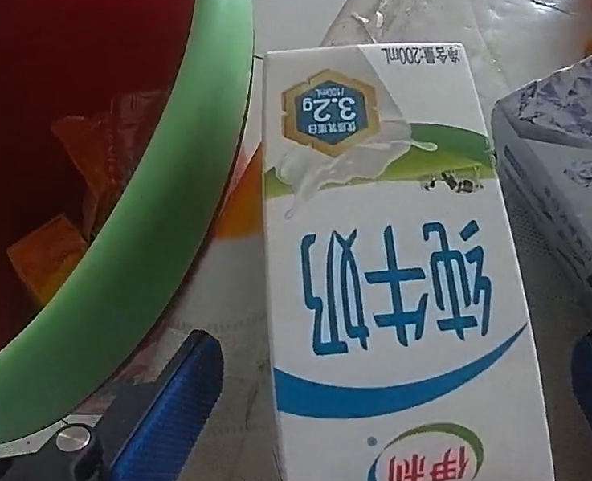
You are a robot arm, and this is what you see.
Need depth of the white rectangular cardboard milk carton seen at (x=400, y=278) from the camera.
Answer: About 9.2 cm.
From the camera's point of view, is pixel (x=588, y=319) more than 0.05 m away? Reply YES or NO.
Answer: YES
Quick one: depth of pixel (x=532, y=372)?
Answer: Depth: 8.2 cm.
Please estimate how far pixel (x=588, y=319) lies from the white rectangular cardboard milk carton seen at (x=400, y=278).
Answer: roughly 6.8 cm
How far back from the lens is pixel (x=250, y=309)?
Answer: That's 13.3 cm.
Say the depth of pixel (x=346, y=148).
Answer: 10.2 cm from the camera.
